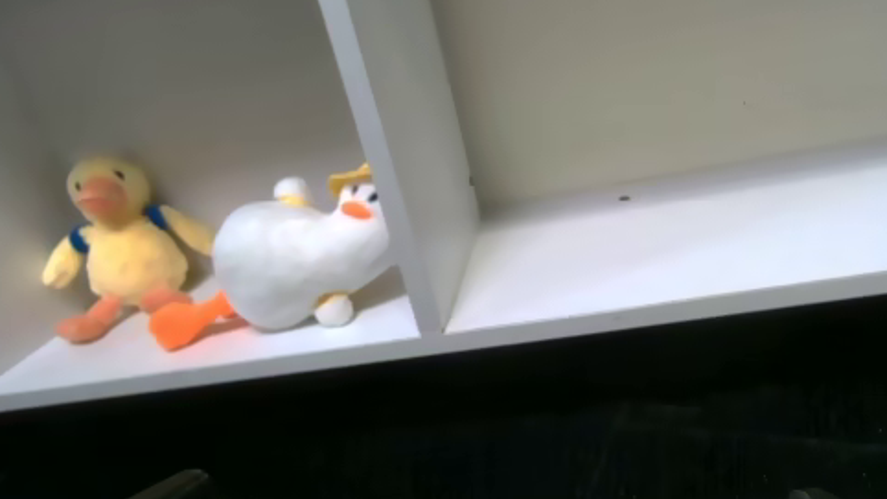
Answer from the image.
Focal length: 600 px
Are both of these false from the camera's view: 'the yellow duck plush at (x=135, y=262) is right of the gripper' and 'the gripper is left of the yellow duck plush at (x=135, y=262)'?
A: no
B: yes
B
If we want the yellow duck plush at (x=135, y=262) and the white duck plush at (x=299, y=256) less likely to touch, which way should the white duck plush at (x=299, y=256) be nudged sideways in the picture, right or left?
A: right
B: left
A
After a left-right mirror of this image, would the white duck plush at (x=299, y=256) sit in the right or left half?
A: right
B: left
A
